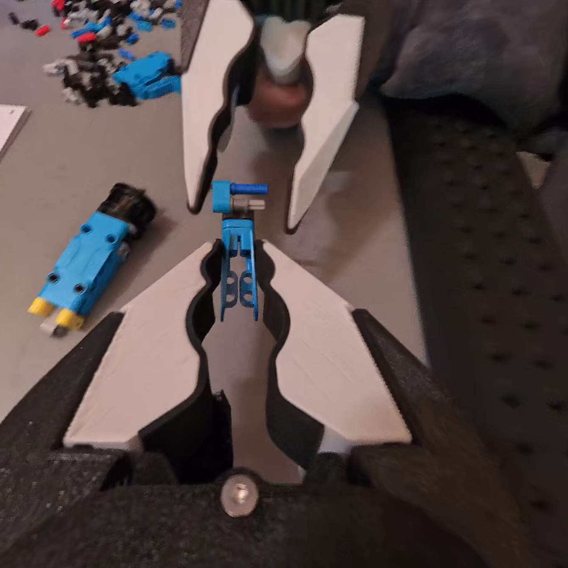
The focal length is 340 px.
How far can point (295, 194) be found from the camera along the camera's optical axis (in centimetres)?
15.6

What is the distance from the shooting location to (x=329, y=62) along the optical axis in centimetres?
15.7

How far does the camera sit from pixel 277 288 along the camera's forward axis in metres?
0.104

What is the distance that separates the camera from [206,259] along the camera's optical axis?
0.115 metres

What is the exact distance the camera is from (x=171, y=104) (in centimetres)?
28.1

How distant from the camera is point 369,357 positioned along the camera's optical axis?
3.29 inches

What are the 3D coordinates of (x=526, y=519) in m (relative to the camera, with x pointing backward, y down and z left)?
(-0.059, 0.036, -0.037)

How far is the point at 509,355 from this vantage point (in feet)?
0.647

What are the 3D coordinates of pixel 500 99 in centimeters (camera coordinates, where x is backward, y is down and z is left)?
(-29.1, -14.8, -16.9)

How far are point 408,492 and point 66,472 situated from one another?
2.25 inches

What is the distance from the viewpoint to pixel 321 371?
0.079 metres

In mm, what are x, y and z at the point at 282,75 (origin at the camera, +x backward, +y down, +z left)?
(-199, -124, 3)

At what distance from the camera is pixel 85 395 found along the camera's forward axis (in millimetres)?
67
